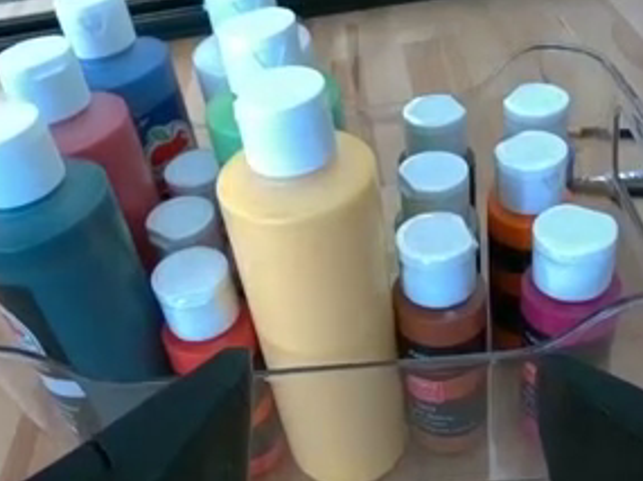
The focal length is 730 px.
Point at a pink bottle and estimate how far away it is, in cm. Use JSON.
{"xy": [39, 68], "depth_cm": 24.8}
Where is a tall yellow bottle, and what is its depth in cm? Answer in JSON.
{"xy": [301, 199], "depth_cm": 20.6}
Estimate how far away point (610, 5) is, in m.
0.598
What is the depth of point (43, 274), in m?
0.220
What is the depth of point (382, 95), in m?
0.537
